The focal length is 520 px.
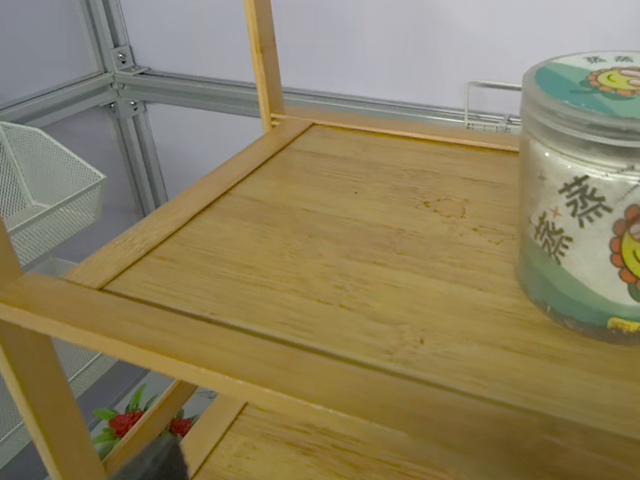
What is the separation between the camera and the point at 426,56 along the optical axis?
1.715 ft

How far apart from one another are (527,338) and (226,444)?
224 mm

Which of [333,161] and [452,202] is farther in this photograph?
[333,161]

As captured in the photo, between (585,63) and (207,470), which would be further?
(207,470)

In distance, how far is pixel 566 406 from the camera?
170 mm

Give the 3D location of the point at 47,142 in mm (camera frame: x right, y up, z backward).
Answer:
(-272, 100, -602)

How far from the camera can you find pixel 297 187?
1.017ft

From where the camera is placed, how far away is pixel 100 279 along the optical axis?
0.262 meters

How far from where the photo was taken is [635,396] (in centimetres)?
16.8

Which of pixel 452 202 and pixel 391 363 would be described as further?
pixel 452 202

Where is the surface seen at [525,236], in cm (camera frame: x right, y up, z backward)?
(8.4, 0.1, -20.1)

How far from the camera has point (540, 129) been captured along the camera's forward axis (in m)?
0.170

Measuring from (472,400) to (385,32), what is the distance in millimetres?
438

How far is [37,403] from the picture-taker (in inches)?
11.36

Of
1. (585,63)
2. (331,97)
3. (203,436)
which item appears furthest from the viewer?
(331,97)

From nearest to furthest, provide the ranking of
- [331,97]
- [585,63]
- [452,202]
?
[585,63] < [452,202] < [331,97]

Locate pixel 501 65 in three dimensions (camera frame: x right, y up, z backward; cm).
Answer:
(18.3, 16.3, -48.4)

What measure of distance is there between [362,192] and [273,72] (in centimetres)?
13.9

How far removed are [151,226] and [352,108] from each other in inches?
13.53

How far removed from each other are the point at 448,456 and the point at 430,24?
43.6cm

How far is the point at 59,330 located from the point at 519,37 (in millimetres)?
424

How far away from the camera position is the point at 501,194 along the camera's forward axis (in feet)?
0.912

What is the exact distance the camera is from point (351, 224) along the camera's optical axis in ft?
0.901
